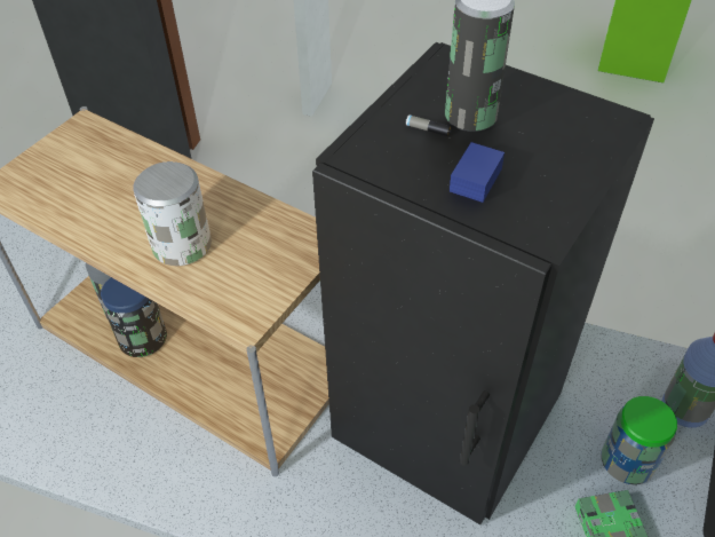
Relative to the camera, the block at (476, 172) sits at a depth of 724 millimeters.
By my estimate, the jar at (133, 320) is 1154 millimeters from the camera.
The camera sees the can at (173, 213) at a depth of 898 millimeters.
From where the picture was taken, the surface at (310, 221) is about 1017 millimeters away.
The distance between the lens and the surface at (604, 455) is 1105 millimeters.
The image puts the surface at (244, 368) at a depth of 1214 millimeters.
